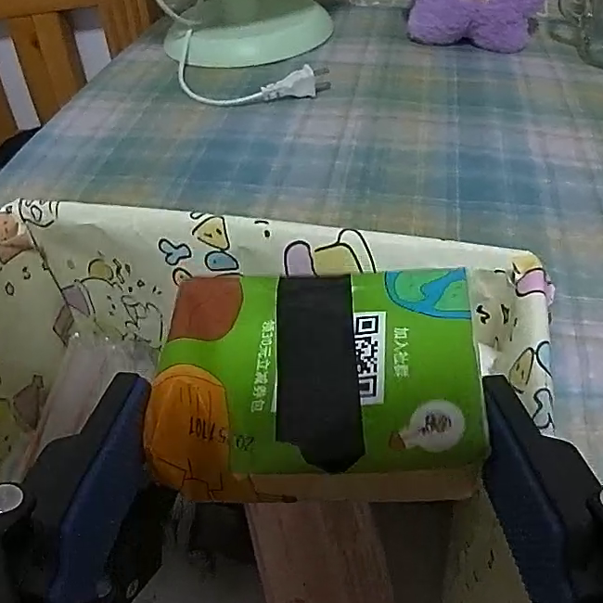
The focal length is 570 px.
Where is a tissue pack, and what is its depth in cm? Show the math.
Pixel: (317, 375)
Edges: (151, 393), (481, 383)
Apparent size = √((481 − 151)² + (393 − 383)²) = 330 px
Physical size ≈ 6.8 cm
Depth = focal length × physical size ÷ apparent size = 570 × 6.8 ÷ 330 = 11.7 cm
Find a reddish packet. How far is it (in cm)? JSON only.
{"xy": [327, 593], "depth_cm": 15.2}
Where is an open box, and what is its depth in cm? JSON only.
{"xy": [535, 333], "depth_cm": 14.5}
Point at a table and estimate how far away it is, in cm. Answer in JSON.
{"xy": [545, 157], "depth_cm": 37.7}
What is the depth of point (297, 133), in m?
0.414
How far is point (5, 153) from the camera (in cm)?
80.6
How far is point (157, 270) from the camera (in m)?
0.199
